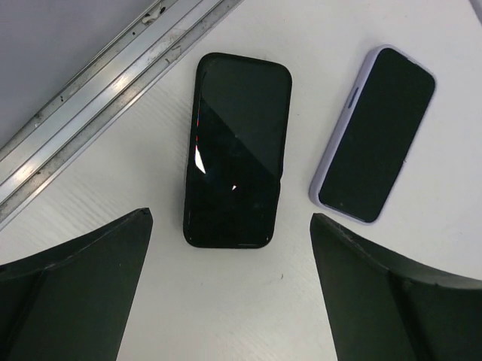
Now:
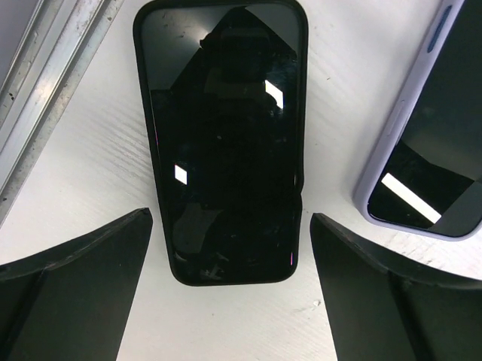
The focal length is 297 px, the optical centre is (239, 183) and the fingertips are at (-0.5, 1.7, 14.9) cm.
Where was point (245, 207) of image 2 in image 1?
[244, 187]
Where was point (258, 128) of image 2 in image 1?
[259, 135]
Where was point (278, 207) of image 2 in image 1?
[265, 188]
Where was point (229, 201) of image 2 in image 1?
[233, 183]
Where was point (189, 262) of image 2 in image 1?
[198, 227]
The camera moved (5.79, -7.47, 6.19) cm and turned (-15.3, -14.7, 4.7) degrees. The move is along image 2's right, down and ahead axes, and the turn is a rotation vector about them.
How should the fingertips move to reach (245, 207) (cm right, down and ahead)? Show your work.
Same point in image 1: (244, 187)
Lens distortion: small
With the camera's turn undone = (244, 187) rotated by (15.3, 14.7, -4.7) degrees = (321, 100)
Parallax in y = 100 - 207 = -107 px
Pixels from centre = 100 - 183 = -83 px
Depth = (focal length * move down - pixels from centre * move ahead) / parallax = (297 * (-7.47) - (-83) * 6.19) / (-107) = (-2218.59 - (-513.77)) / (-107) = -1704.82 / (-107) = 15.9 cm
Right of the camera = (x - centre x) * depth / focal length = (245 - 239) * 15.9 / 297 = 0.3 cm
Down from the camera = (y - centre y) * depth / focal length = (207 - 183) * 15.9 / 297 = 1.3 cm
From the fingertips = (right, down, depth) - fingertips = (0.3, 1.3, 15.9) - (-0.5, 1.7, 14.9) = (0.8, -0.4, 1.0) cm
Between the fingers? maybe
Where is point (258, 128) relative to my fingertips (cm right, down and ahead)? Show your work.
Same point in image 1: (259, 135)
Lens distortion: small
With the camera's turn undone = (259, 135) rotated by (15.3, 14.7, -4.7) degrees = (336, 37)
Parallax in y = 37 - 128 = -91 px
Pixels from centre = 37 - 183 = -146 px
Depth = (focal length * move down - pixels from centre * move ahead) / parallax = (297 * (-7.47) - (-146) * 6.19) / (-91) = (-2218.59 - (-903.74)) / (-91) = -1314.85 / (-91) = 14.4 cm
Right of the camera = (x - centre x) * depth / focal length = (258 - 239) * 14.4 / 297 = 0.9 cm
Down from the camera = (y - centre y) * depth / focal length = (128 - 183) * 14.4 / 297 = -2.7 cm
From the fingertips = (right, down, depth) - fingertips = (0.9, -2.7, 14.4) - (-0.5, 1.7, 14.9) = (1.4, -4.4, -0.5) cm
Between the fingers? no
